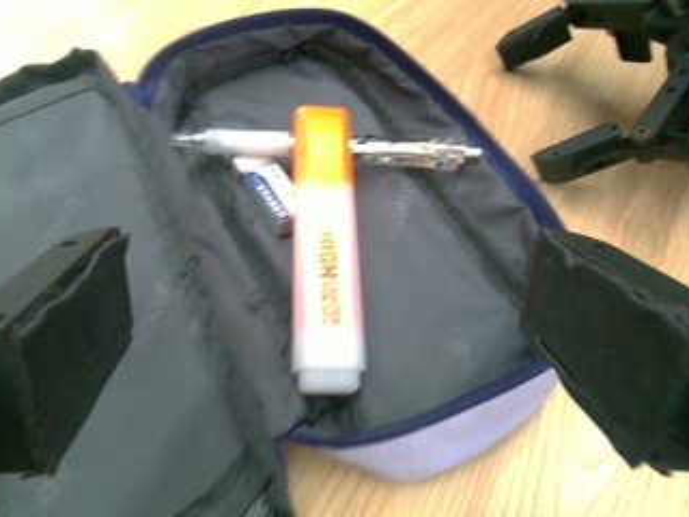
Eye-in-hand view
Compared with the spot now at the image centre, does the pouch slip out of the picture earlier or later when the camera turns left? Later
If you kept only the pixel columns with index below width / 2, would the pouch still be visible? Yes
